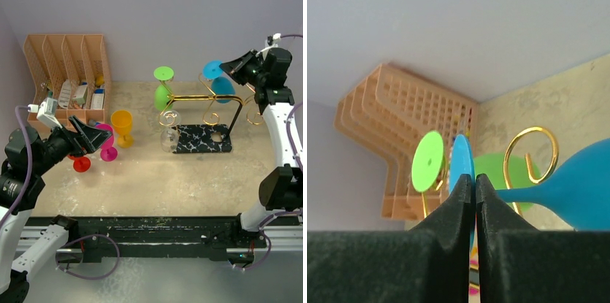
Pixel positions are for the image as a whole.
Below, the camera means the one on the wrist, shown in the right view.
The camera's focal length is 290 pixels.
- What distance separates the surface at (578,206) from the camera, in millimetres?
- 167 mm
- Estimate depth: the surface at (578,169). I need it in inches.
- 6.8 in
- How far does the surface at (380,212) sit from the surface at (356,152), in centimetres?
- 21.0 cm
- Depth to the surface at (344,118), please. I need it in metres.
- 0.786 m
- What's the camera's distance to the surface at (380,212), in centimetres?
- 95.7 cm
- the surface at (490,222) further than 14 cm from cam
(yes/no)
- no
